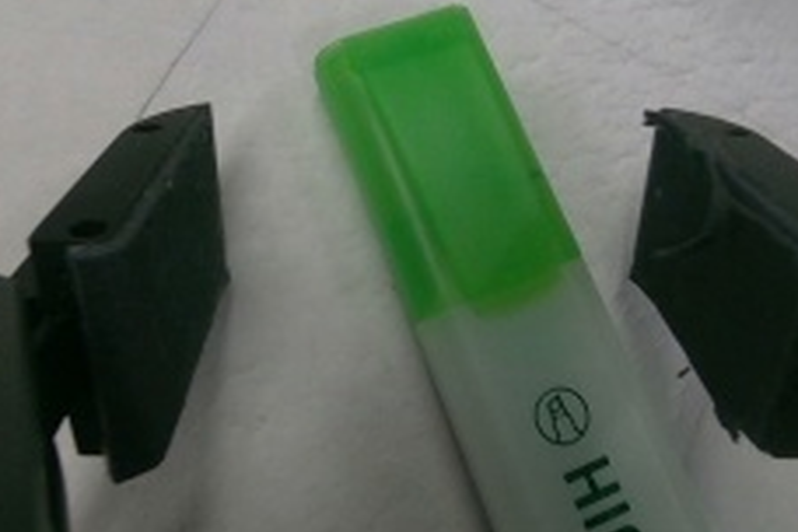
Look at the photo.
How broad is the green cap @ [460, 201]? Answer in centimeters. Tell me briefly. The width across the green cap @ [460, 201] works out to 2.2 cm.
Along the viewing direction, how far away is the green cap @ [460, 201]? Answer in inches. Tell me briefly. From the lens, the green cap @ [460, 201] is about 3.8 in away.
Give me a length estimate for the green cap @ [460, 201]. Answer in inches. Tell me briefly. The object referred to as the green cap @ [460, 201] is roughly 1.6 in long.
